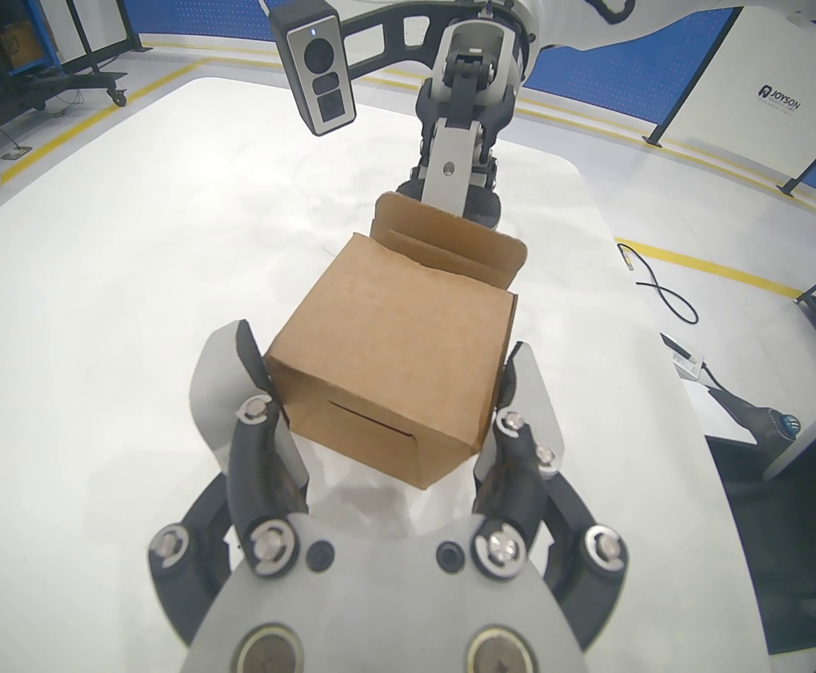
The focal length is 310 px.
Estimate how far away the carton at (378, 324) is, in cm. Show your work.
Physical size ≈ 7.7 cm
Edges: (309, 293), (498, 377)
Size in pixels = √((498 − 309)² + (377 − 293)²) = 207 px
Distance from the camera = focal length × physical size / size in pixels = 310 × 7.7 / 207 = 11.5 cm
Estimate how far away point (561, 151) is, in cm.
202.6
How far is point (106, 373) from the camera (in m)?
0.166
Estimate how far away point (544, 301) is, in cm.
26.0
